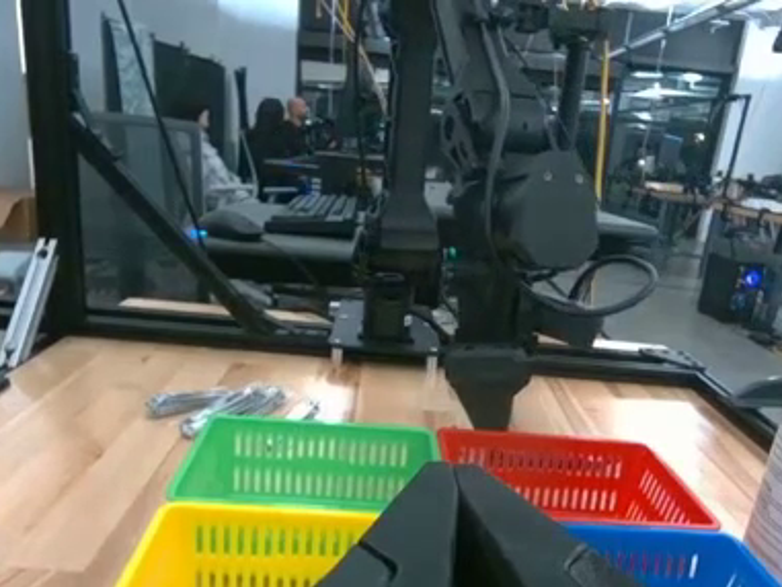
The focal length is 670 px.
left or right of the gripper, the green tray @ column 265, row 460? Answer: Left.
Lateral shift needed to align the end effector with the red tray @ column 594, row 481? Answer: 12.7 centimeters right.
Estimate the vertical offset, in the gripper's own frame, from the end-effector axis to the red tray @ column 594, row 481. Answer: 18.0 centimeters down.
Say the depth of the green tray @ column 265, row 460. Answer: 45.1 centimeters.
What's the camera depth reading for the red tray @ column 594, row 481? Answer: 47.0 centimeters.
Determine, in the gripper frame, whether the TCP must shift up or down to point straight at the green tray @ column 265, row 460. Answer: Down.
